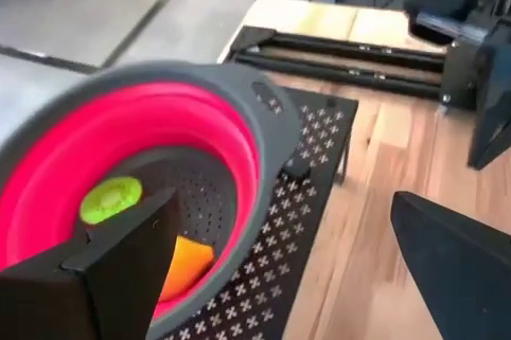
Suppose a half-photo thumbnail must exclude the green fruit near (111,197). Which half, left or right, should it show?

Right

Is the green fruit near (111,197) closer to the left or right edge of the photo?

Left

